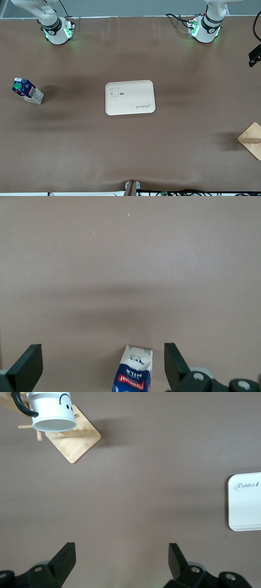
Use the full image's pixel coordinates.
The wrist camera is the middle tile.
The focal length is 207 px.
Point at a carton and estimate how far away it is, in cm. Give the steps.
Location: (133, 375)
Edges: (117, 371), (151, 377)
Apparent size = √((151 − 117)² + (377 − 371)²) = 35 px
Real size ≈ 7.9 cm
Distance = focal length × real size / apparent size = 207 × 7.9 / 35 = 46.7 cm
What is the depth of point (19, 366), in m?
0.117
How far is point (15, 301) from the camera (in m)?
0.647
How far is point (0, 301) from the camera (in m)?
0.656
